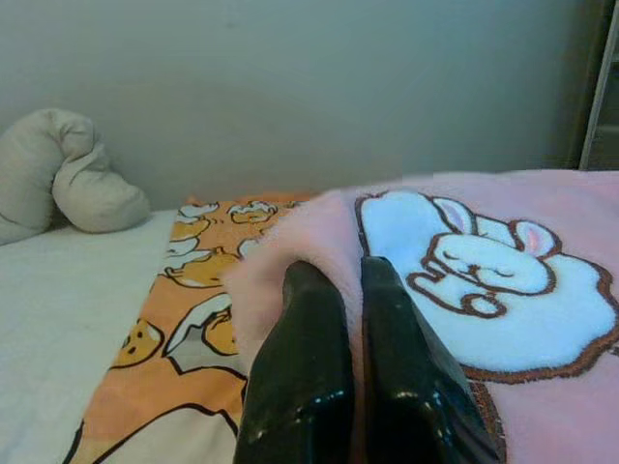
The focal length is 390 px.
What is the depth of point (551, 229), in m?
0.147
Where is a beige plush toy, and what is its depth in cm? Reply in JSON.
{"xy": [54, 159], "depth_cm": 93.1}
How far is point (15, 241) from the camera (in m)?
0.908
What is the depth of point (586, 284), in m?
0.123
